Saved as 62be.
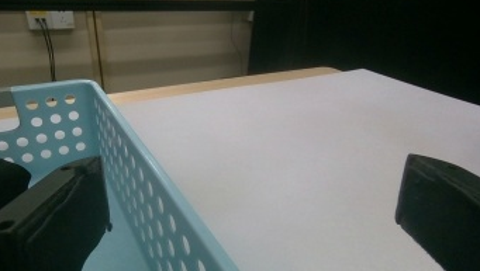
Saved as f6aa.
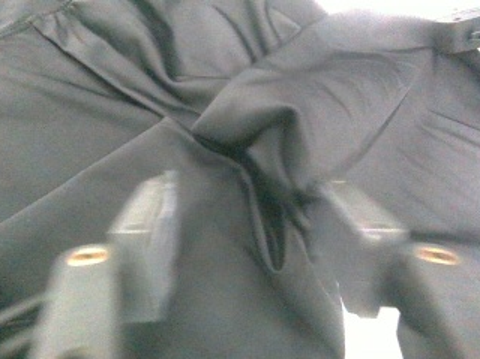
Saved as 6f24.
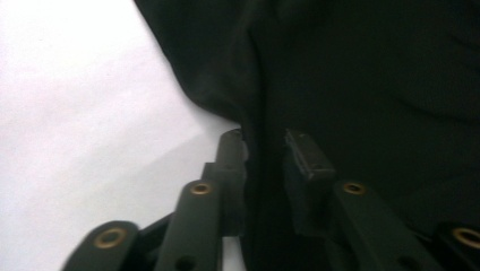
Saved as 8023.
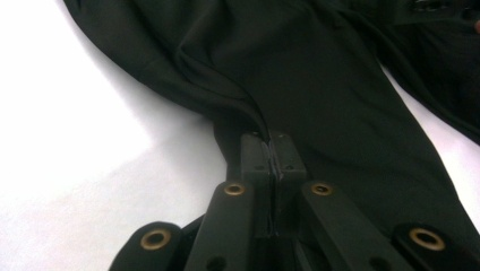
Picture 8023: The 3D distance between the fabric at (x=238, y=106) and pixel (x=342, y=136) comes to 83 mm.
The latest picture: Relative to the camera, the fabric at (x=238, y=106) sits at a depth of 123 mm.
